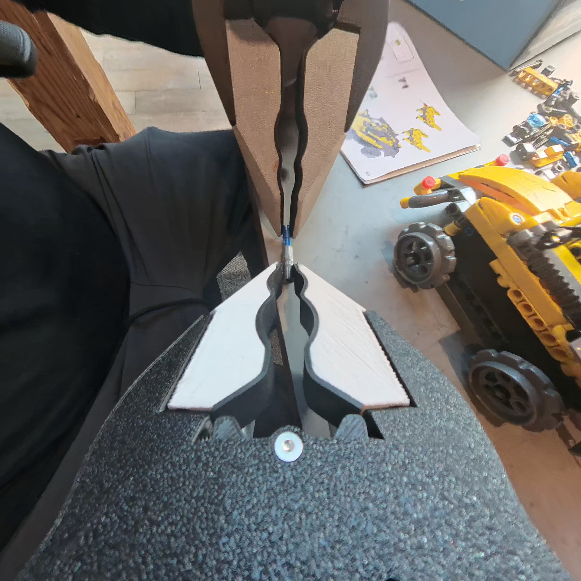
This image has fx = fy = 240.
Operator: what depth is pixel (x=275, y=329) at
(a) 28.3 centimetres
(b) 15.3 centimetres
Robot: b
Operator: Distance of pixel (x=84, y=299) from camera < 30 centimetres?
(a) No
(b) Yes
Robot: b
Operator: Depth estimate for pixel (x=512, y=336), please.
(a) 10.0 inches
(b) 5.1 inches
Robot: b
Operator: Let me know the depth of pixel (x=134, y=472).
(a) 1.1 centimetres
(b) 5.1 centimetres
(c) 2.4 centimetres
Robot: b
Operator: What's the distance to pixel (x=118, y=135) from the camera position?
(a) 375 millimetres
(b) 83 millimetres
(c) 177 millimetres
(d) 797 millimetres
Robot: d
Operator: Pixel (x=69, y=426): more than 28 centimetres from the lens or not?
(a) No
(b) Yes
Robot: a
